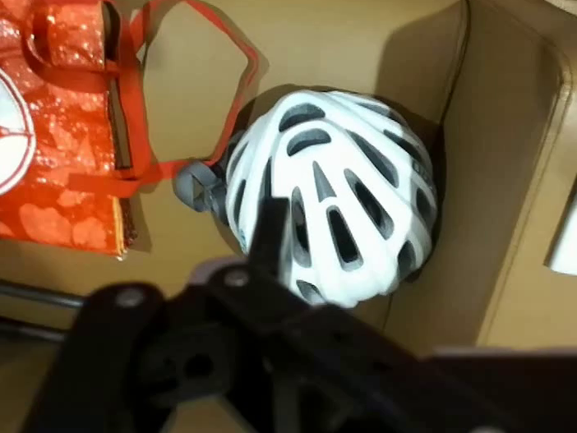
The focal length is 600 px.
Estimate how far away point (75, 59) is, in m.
0.563
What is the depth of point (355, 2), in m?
0.607
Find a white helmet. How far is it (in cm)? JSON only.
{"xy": [330, 153], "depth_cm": 52.7}
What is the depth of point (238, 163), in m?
0.565
